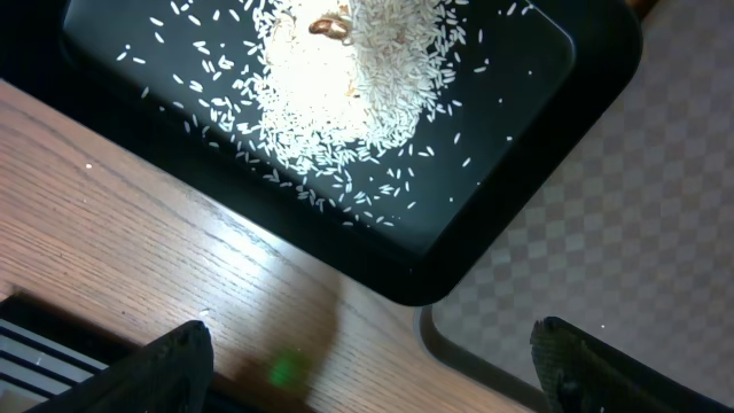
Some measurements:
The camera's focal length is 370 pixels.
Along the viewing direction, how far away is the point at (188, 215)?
9.5 inches
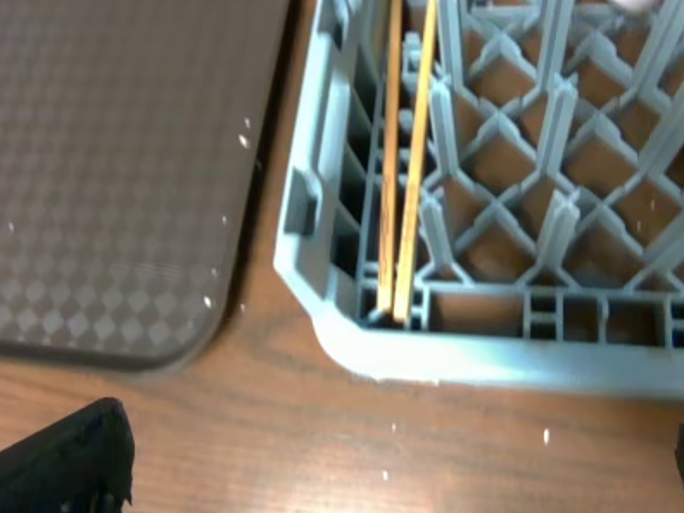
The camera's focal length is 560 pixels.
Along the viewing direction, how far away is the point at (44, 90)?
16.2 inches
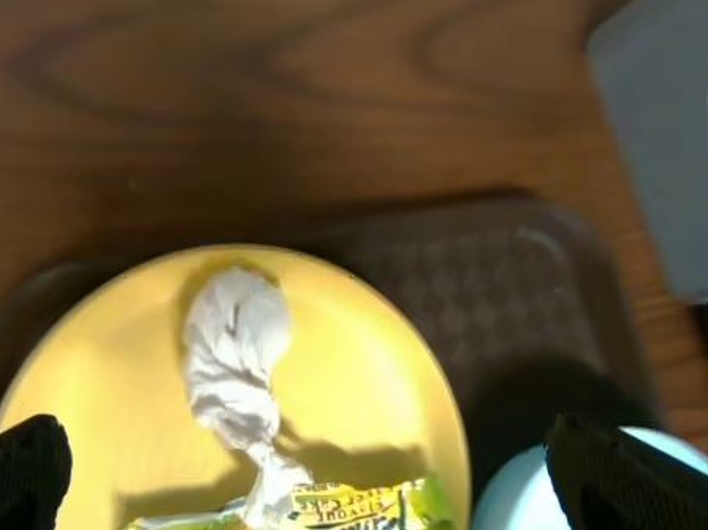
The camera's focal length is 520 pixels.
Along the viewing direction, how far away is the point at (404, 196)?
10.5 inches
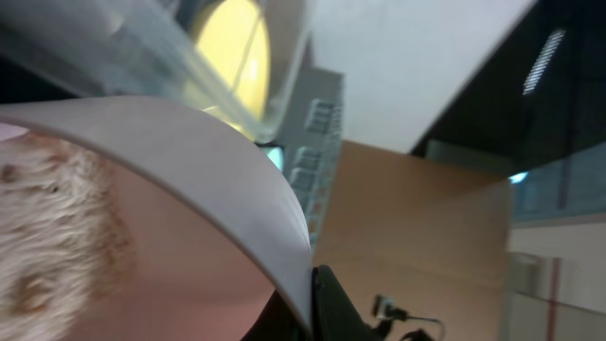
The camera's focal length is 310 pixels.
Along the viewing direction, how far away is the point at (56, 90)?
6.0 inches
